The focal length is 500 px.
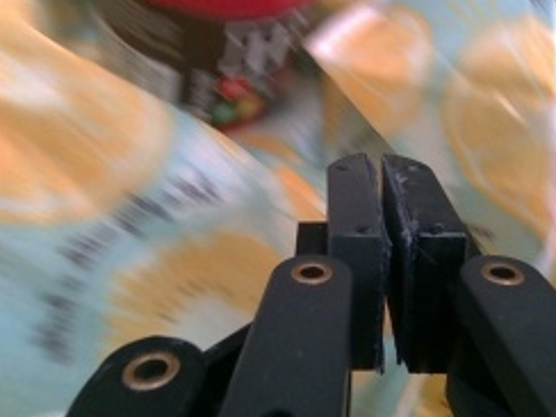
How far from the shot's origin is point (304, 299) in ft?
0.223

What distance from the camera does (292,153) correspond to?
17.7 centimetres

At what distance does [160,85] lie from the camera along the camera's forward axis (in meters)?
0.146

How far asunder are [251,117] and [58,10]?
0.075 meters

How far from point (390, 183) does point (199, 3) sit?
63 mm

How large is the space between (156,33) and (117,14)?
1.2cm

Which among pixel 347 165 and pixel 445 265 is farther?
pixel 347 165

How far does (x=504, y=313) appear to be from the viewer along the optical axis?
2.39 inches

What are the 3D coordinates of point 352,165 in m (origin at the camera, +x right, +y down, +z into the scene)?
(0.017, -0.010, 0.110)

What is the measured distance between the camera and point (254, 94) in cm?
15.9

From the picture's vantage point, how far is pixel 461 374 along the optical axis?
74 mm

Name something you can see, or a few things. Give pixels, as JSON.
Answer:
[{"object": "cloth", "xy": [14, 121]}]

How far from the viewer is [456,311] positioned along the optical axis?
0.231 ft

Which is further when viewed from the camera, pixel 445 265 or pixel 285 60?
pixel 285 60

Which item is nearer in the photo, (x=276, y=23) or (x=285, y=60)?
(x=276, y=23)

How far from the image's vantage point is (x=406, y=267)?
80mm

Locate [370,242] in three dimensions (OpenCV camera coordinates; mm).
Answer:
(15, 6, 80)

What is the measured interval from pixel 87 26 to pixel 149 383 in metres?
0.153
